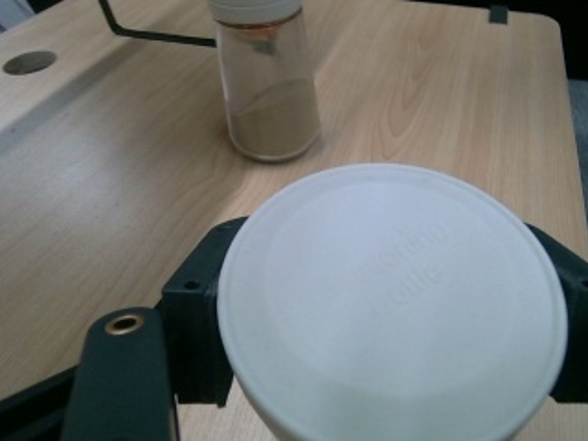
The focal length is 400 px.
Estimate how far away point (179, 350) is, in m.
0.075
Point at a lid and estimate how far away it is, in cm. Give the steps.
Position in the image: (394, 326)
Endpoints: (219, 302), (563, 302)
Size in the image = 563 − 219 = 344 px
Physical size ≈ 6.2 cm
Distance from the camera = focal length × physical size / size in the image = 400 × 6.2 / 344 = 7.2 cm
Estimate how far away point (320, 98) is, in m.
0.397
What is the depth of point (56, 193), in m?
0.313
